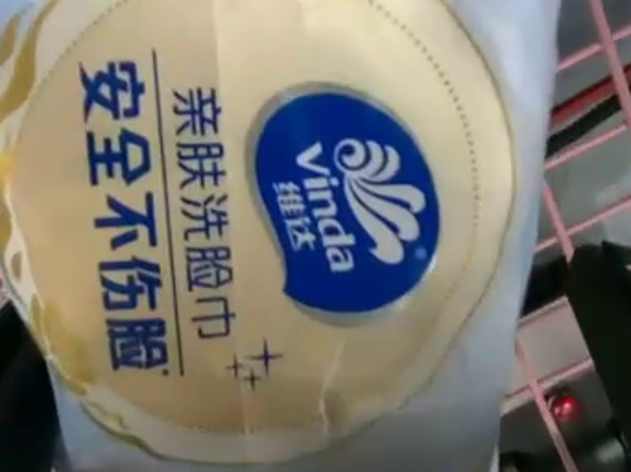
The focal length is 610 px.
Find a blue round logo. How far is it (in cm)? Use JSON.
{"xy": [340, 166], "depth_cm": 7.0}
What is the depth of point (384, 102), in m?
0.069
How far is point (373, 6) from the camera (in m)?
0.066
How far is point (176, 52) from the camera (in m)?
0.067
